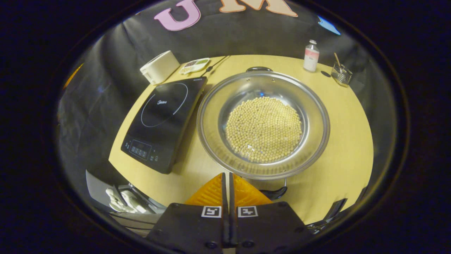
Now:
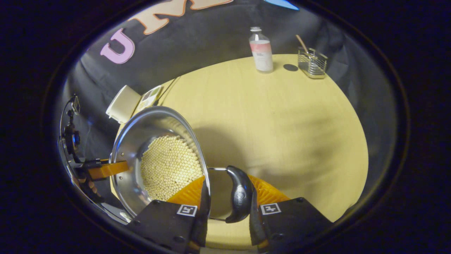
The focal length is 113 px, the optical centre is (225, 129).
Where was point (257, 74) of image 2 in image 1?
[303, 71]
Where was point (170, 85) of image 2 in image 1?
[221, 60]
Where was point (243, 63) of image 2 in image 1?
[290, 61]
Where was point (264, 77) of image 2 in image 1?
[308, 75]
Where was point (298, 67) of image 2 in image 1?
[330, 75]
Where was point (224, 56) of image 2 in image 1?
[275, 52]
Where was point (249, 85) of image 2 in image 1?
[300, 77]
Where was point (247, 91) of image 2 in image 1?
[299, 80]
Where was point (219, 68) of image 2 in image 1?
[271, 59]
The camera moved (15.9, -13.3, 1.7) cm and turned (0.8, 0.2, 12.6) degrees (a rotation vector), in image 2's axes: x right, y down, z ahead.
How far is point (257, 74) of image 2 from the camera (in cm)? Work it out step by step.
Match in image 1: (303, 71)
Lens distortion: too large to triangulate
Depth ≈ 33.2 cm
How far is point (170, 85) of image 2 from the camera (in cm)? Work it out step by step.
Match in image 1: (221, 60)
Lens distortion: too large to triangulate
Depth ≈ 48.3 cm
